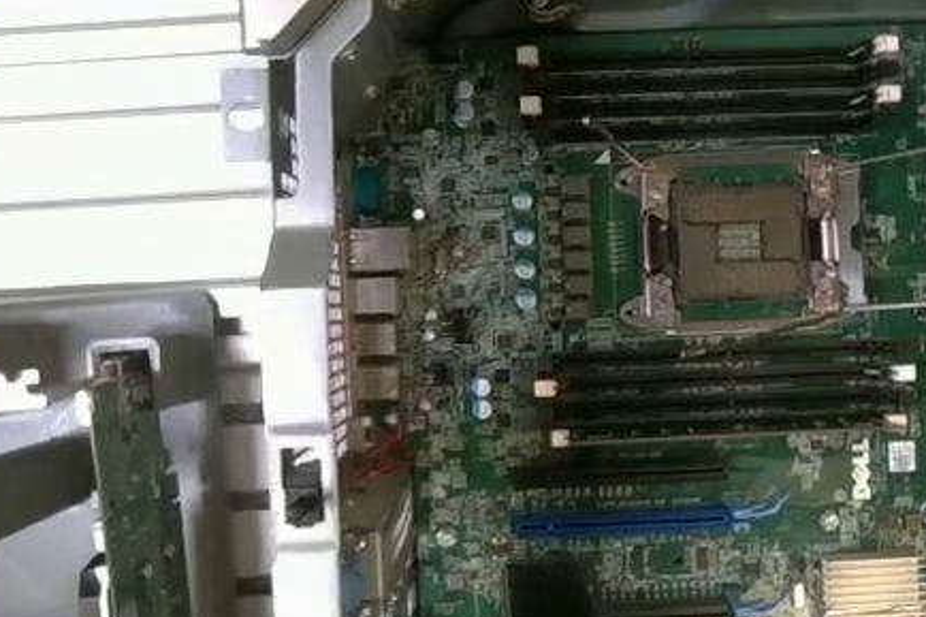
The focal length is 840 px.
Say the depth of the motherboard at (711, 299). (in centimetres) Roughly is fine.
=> About 35 centimetres
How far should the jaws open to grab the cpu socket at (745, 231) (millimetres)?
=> About 85 millimetres
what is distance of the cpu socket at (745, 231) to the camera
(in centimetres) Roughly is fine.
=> About 35 centimetres
